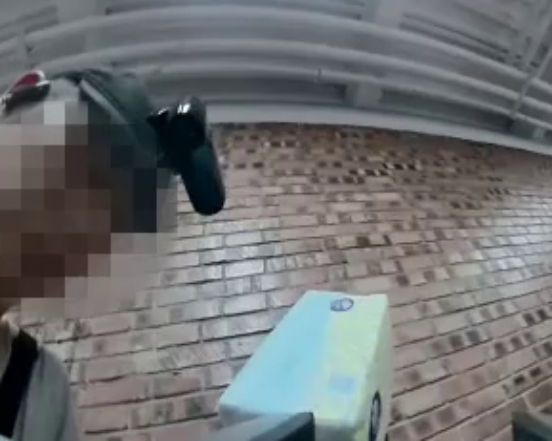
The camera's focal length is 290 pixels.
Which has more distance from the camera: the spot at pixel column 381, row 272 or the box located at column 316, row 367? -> The spot at pixel column 381, row 272 lies farther out.
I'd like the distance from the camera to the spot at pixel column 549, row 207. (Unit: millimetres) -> Around 1081 mm.
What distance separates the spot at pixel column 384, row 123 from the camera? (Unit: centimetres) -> It's about 158.0 cm away.
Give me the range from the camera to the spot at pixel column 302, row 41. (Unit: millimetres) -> Estimated at 1551 mm.
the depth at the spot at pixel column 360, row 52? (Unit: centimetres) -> Looks like 141.4 cm.
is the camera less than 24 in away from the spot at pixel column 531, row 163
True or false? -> false
